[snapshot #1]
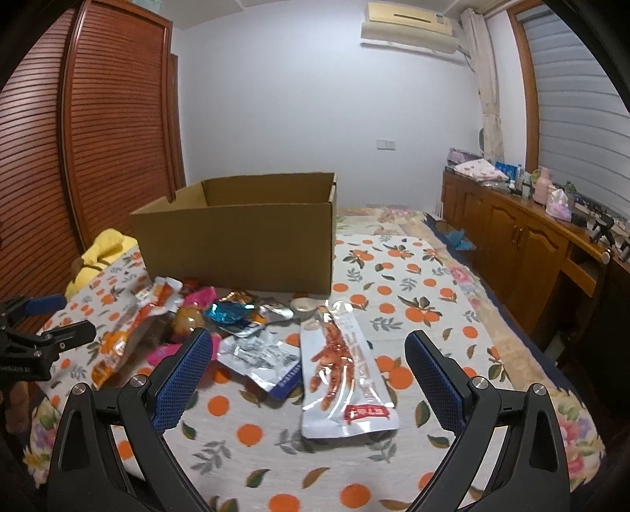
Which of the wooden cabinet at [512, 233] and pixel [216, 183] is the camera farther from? The wooden cabinet at [512, 233] is the farther one.
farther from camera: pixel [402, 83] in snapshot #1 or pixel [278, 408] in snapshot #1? That's pixel [402, 83] in snapshot #1.
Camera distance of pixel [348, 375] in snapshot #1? 185 millimetres, roughly.
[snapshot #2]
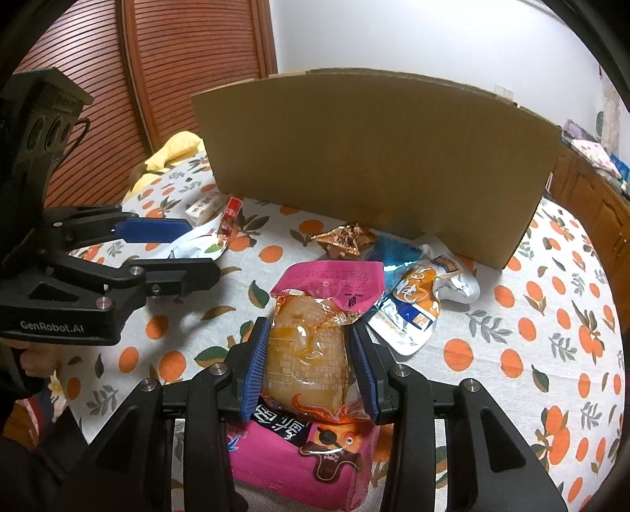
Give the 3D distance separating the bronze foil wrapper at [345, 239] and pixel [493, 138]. Roughly 118 millimetres.
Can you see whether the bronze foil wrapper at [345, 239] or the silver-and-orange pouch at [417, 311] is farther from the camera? The bronze foil wrapper is more distant.
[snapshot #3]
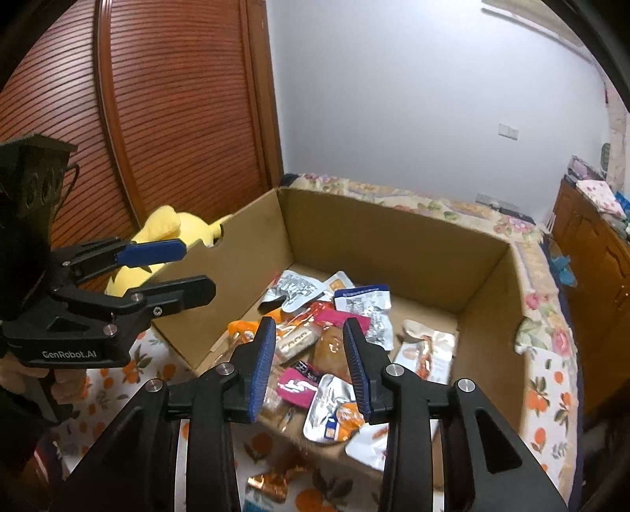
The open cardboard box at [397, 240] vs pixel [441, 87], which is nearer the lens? the open cardboard box at [397, 240]
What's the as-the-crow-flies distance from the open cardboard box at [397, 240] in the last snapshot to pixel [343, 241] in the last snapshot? About 74 millimetres apart.
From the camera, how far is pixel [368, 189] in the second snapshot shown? About 172 millimetres from the camera.
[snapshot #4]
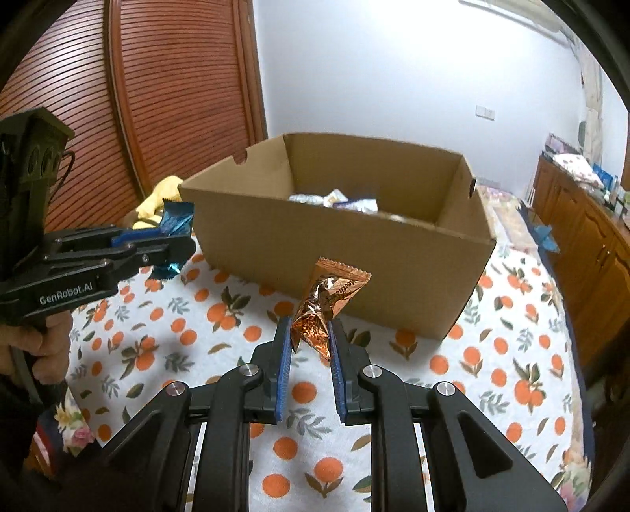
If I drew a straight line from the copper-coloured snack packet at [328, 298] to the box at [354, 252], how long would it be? About 56 millimetres apart.
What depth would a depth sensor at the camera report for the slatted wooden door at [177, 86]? Its depth is about 666 millimetres.
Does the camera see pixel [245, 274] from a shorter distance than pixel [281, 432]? no
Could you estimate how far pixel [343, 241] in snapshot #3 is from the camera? About 313 millimetres from the camera.
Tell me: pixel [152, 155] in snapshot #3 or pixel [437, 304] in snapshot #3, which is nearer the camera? Pixel [437, 304] in snapshot #3.
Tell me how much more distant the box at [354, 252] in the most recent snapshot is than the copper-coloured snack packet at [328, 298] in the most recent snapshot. The gap is 42 millimetres.
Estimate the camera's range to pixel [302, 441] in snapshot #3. Looks like 179 millimetres.
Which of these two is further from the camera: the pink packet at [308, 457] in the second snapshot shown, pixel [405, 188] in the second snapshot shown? Pixel [405, 188] in the second snapshot shown.
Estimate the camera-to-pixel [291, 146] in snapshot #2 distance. About 176 millimetres from the camera.
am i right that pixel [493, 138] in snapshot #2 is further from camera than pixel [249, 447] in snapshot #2 yes
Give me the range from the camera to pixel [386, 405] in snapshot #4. It's about 61 millimetres away.
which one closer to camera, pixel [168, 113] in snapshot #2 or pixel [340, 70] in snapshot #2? Pixel [340, 70] in snapshot #2, by the look of it.
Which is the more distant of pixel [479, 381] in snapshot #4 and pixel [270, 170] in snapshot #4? It would be pixel [270, 170] in snapshot #4.
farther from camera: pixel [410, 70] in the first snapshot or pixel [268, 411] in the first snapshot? pixel [410, 70] in the first snapshot
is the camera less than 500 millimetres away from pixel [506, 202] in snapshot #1 no
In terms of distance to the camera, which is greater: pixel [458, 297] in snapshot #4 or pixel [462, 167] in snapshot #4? The farther one is pixel [462, 167] in snapshot #4.
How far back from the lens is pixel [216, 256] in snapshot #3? Depth: 256 millimetres.
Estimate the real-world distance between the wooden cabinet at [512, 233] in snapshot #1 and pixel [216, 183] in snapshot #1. Roughly 1519 millimetres in a straight line.
